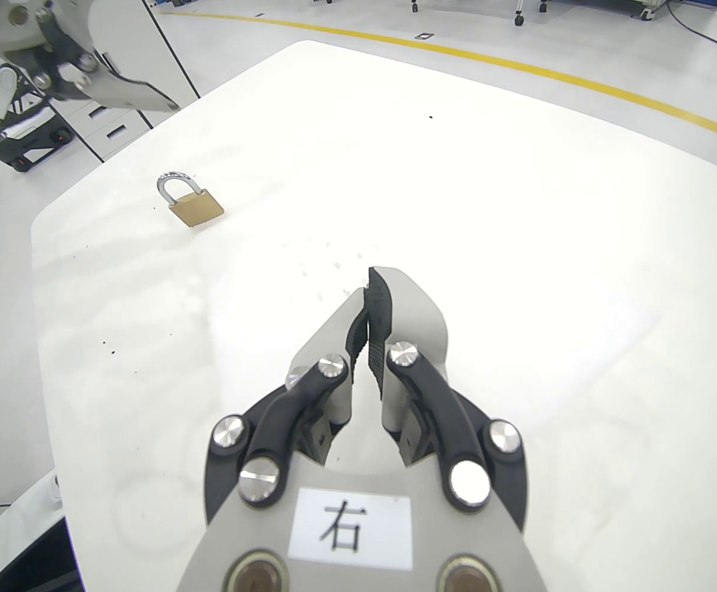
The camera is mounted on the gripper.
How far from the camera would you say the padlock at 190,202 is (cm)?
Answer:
29.5 centimetres.
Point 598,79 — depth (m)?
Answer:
1.371 metres.
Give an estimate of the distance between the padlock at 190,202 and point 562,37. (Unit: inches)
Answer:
100.0 inches.
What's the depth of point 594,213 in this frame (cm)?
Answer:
21.1 centimetres.
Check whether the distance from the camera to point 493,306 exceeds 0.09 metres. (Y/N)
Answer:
Y.
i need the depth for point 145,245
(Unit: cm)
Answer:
32.4 centimetres.
